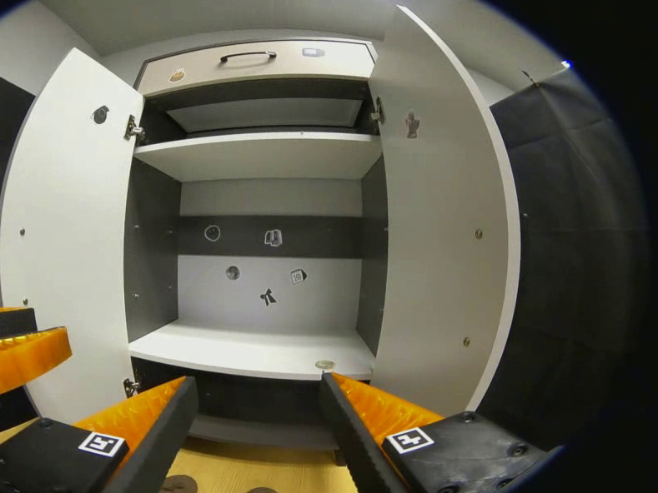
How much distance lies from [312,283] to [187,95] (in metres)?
0.604

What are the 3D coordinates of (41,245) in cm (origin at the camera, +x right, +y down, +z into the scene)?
(-34.6, -0.9, 17.8)

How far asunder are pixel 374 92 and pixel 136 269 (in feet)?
2.063

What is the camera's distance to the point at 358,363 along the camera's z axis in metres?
0.463

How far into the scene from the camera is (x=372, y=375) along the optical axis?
0.413 metres

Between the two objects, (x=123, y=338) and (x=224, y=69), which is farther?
(x=224, y=69)

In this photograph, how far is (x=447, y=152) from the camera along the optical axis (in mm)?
246

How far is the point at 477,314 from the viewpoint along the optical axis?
201 millimetres

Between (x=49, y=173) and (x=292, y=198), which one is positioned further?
(x=292, y=198)

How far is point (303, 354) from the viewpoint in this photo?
0.491 m

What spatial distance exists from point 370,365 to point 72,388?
52.2 centimetres

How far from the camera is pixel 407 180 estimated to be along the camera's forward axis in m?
0.362

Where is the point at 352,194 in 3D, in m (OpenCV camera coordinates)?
(0.068, -0.159, 0.709)

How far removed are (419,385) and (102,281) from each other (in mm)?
499

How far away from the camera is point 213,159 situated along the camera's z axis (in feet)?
1.640

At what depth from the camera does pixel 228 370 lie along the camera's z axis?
379 mm

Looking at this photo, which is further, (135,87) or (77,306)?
(135,87)
